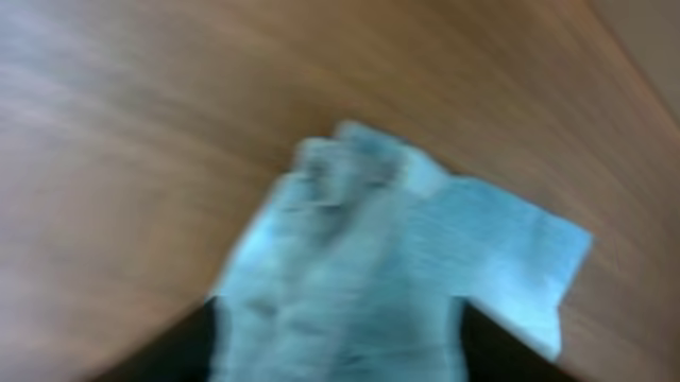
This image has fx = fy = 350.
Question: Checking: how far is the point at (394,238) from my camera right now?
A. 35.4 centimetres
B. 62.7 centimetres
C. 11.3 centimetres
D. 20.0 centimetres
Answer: D. 20.0 centimetres

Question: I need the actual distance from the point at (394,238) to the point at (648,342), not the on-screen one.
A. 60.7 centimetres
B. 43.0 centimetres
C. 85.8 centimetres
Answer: B. 43.0 centimetres

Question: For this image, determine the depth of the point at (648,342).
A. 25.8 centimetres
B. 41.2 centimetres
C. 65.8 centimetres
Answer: B. 41.2 centimetres

